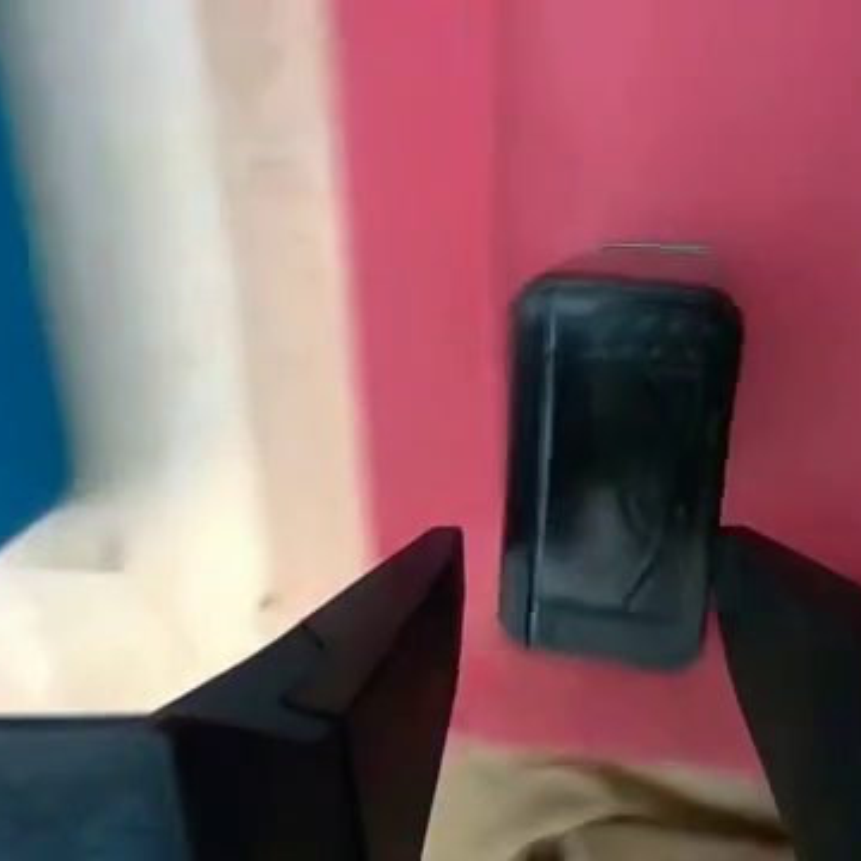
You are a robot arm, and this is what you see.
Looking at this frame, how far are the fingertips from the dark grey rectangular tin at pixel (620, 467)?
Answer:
roughly 17 mm
